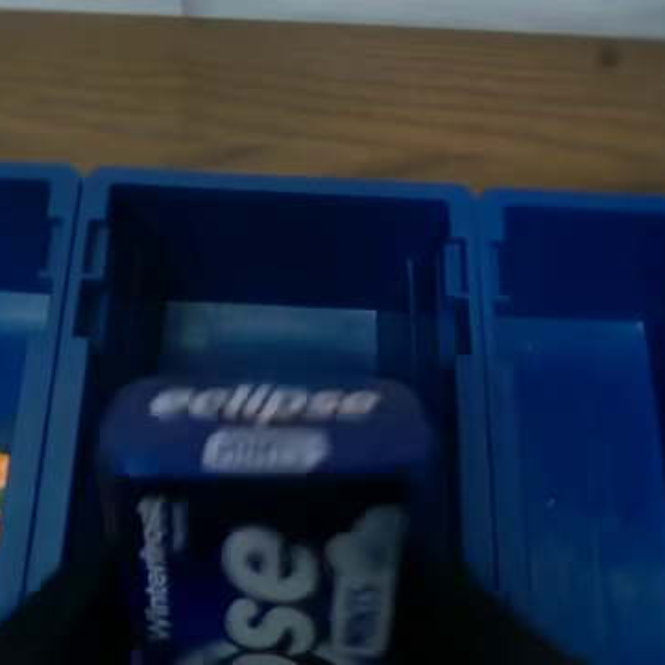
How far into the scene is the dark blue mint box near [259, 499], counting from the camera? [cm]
6 centimeters
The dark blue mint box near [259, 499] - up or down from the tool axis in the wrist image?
Up
